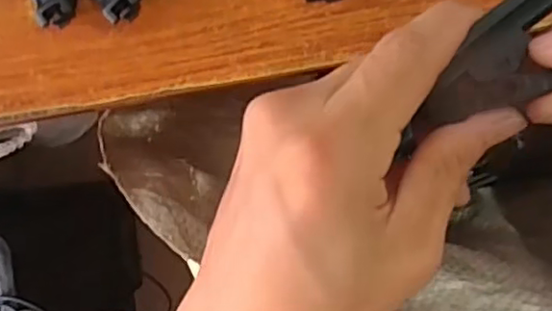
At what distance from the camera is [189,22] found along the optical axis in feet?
0.847

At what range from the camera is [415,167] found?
0.170 metres

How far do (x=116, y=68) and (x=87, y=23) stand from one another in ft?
0.072

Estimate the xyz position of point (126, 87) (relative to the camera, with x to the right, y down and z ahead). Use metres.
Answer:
(-0.062, -0.029, 0.264)

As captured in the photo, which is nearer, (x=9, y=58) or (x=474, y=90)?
(x=474, y=90)

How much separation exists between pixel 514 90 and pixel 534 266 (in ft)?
0.670

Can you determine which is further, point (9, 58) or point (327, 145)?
point (9, 58)

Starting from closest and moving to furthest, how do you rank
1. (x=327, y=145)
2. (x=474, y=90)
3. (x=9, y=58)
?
(x=327, y=145) → (x=474, y=90) → (x=9, y=58)

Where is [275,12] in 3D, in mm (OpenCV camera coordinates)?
(1, -59, 253)

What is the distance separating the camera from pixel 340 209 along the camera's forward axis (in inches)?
5.74

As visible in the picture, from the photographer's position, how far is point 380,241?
0.519 ft

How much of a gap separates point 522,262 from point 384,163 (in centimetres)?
22.7

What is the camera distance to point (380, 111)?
5.83 inches

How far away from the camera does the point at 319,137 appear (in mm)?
143

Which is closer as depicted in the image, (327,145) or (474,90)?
(327,145)

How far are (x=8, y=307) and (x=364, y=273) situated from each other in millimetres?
530

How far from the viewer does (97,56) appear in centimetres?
26.5

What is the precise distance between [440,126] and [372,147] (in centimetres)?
3.5

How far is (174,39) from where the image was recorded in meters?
0.260

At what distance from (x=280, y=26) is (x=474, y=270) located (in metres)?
0.173

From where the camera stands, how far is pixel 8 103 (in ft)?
0.894

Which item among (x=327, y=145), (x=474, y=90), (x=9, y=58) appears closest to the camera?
(x=327, y=145)

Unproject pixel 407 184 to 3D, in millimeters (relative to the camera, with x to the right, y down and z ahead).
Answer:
(37, 8, 168)
